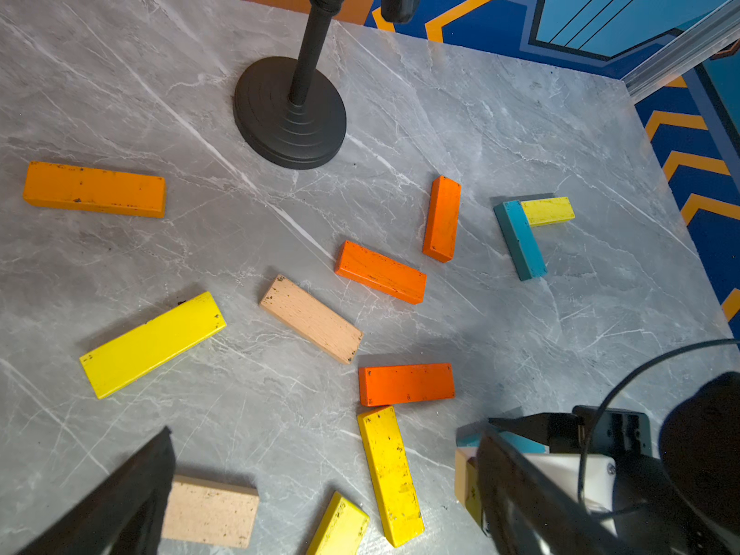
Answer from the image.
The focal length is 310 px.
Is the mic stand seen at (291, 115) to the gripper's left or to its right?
left
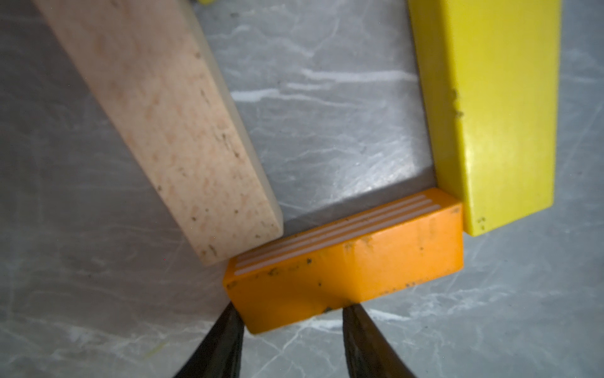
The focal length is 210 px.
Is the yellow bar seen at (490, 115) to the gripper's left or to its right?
right
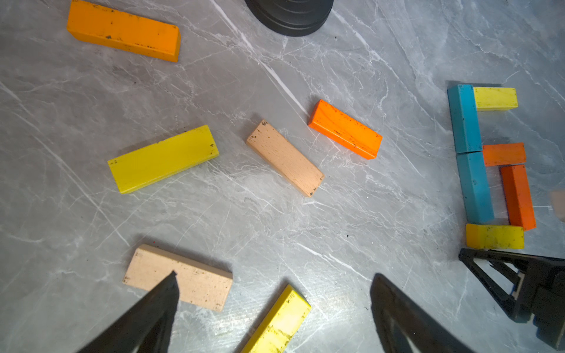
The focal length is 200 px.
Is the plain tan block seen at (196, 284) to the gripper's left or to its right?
left
